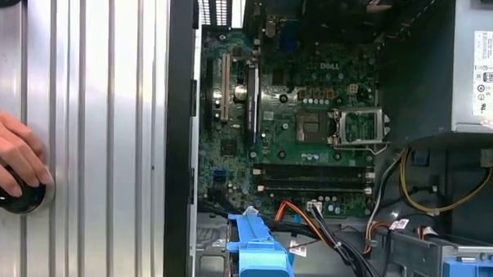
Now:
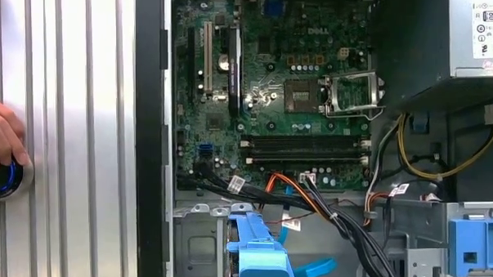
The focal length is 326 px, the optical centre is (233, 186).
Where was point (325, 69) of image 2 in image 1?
[335, 103]
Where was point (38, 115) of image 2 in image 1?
[60, 134]
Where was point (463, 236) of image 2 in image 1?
out of view
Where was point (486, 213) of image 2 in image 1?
[477, 256]
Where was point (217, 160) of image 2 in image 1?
[230, 186]
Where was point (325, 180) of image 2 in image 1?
[330, 207]
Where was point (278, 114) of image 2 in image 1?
[288, 144]
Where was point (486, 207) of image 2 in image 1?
[478, 252]
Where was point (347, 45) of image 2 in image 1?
[356, 81]
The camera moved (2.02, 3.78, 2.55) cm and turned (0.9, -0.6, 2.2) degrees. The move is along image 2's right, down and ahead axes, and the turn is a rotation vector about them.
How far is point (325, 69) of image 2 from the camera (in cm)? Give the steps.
In image 1: (335, 103)
Lens distortion: small
Corrected for the turn = (335, 103) rotated by (-0.9, 0.6, -2.2) degrees = (335, 104)
Parallax in y = 104 - 69 = 35 px
Pixels from centre = 104 - 186 = -82 px
Depth = (focal length * move down - pixels from centre * move ahead) / parallax = (326 * 3.78 - (-82) * 2.55) / 35 = (1232.28 - (-209.1)) / 35 = 1441.38 / 35 = 41.2 cm
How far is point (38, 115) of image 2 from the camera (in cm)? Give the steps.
In image 1: (60, 134)
Lens distortion: small
Corrected for the turn = (60, 134) rotated by (-0.9, 0.6, -2.2) degrees = (63, 146)
Parallax in y = 146 - 115 = 31 px
Pixels from centre = 146 - 186 = -40 px
Depth = (focal length * move down - pixels from centre * move ahead) / parallax = (326 * 3.78 - (-40) * 2.55) / 31 = (1232.28 - (-102)) / 31 = 1334.28 / 31 = 43.0 cm
